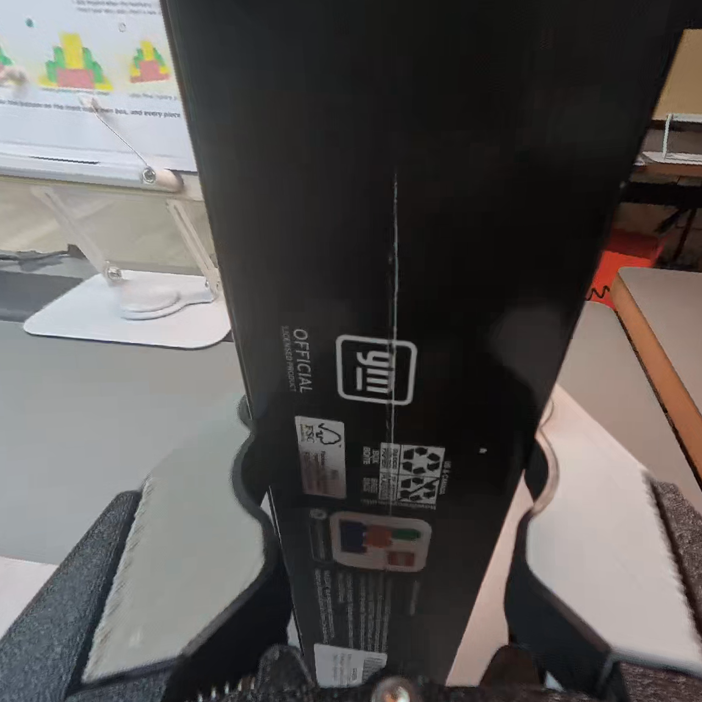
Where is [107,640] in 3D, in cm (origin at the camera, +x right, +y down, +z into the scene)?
(-3.3, 4.0, 6.0)

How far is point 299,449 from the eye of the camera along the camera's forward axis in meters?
0.104

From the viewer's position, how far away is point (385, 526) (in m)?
0.114

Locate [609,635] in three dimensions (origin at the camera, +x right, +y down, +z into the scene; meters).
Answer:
(0.036, 0.040, 0.053)

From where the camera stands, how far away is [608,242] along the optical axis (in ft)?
6.434

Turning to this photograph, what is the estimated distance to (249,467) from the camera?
0.098 metres

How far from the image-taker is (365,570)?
0.125 m

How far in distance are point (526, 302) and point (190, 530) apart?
0.071 m

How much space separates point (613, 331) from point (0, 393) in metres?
0.637

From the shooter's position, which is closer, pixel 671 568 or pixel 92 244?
pixel 671 568

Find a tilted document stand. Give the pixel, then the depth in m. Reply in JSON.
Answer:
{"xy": [45, 31], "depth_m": 0.448}

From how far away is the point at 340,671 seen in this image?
16.1 cm

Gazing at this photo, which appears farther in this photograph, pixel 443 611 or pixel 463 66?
pixel 443 611

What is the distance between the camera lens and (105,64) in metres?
0.437

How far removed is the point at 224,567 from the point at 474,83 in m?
0.079

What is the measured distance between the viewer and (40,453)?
1.237 feet

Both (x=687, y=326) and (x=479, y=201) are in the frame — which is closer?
(x=479, y=201)

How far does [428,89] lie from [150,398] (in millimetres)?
423
